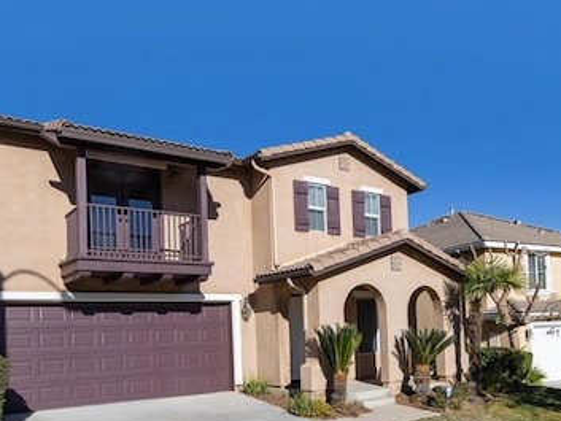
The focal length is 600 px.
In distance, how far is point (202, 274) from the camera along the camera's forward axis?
14.1 metres

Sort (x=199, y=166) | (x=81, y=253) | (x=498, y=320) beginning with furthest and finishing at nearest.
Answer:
(x=498, y=320), (x=199, y=166), (x=81, y=253)

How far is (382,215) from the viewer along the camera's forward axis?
18.4 meters

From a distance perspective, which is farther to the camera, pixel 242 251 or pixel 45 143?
pixel 242 251

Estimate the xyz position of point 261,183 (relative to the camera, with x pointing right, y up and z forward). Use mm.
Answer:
(-511, 702, 16272)

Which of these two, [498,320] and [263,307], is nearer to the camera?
[263,307]

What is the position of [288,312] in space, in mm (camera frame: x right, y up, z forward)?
(215, -2745, 16014)

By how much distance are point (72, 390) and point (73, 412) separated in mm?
690

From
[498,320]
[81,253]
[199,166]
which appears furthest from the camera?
[498,320]

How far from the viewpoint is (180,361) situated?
14.5 m

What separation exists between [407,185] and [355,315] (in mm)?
4577

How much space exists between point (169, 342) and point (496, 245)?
1340 centimetres

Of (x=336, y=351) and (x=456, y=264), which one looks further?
(x=456, y=264)

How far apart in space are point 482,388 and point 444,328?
1.98 m

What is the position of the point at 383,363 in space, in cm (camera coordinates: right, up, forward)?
(263, -389, 1507)

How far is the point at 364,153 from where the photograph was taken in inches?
714

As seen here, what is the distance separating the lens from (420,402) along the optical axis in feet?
46.8

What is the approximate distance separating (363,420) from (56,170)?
8.71m

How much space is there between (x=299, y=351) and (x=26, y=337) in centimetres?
725

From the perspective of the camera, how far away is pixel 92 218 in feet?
44.6

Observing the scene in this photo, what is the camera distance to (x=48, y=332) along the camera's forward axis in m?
12.8

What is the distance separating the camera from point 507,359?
19047mm

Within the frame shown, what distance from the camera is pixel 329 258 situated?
48.5 ft
